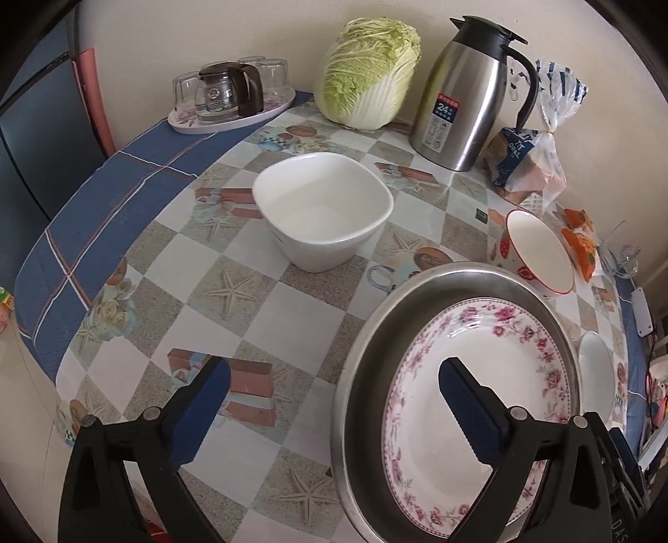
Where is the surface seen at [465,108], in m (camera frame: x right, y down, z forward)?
(0.193, -0.261, 0.269)

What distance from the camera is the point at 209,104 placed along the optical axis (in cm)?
32.8

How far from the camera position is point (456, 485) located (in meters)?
0.13

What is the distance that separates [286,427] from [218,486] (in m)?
0.08

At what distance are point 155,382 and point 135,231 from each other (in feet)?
0.61

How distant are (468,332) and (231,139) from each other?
41.5 centimetres

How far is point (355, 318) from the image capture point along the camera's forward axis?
0.22 metres

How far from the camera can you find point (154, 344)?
183mm

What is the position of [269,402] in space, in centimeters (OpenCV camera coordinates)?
(-4.9, 8.7, 17.7)

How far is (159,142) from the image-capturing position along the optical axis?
0.34 metres

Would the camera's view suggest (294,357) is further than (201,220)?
No

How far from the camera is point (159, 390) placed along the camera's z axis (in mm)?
166

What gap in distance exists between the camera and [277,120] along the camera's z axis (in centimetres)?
37.6

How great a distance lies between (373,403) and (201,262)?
200mm

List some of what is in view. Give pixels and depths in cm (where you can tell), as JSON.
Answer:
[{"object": "white square bowl", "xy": [321, 208], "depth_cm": 27.3}, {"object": "napa cabbage", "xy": [368, 70], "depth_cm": 26.2}, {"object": "red-rimmed strawberry bowl", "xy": [538, 250], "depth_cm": 25.1}, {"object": "pale round bowl", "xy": [597, 371]}, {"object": "floral plate", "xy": [501, 346], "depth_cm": 17.7}, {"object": "round steel pan", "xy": [417, 292], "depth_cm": 16.6}]

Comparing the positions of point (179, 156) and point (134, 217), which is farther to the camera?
point (179, 156)

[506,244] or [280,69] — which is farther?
[280,69]

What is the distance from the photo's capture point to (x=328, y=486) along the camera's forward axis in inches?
5.86
